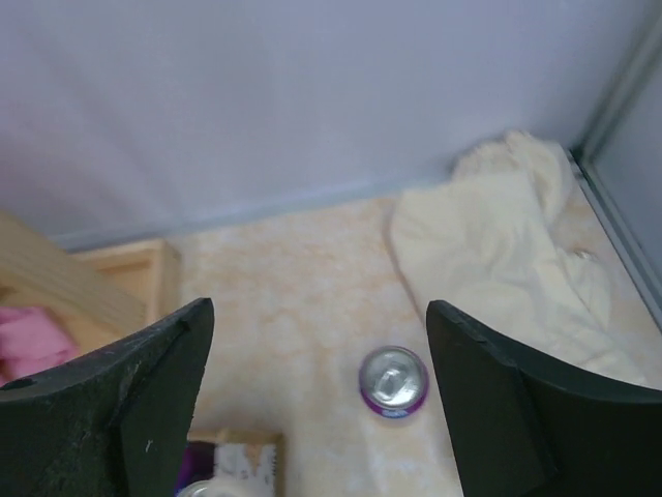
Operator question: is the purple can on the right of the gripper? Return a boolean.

true

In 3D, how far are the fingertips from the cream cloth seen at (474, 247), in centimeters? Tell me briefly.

Roughly 36.9 centimetres.

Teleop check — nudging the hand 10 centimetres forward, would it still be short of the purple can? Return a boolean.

false

